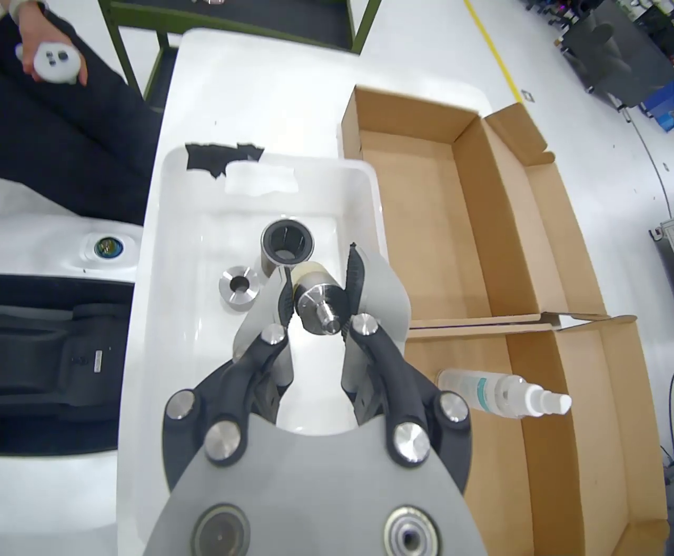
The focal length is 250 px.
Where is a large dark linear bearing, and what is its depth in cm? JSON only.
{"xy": [286, 240], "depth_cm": 26.4}
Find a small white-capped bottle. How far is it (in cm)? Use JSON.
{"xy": [511, 396], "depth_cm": 21.0}
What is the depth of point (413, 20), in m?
1.603
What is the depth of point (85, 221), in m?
0.487
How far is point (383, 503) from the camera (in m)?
0.047
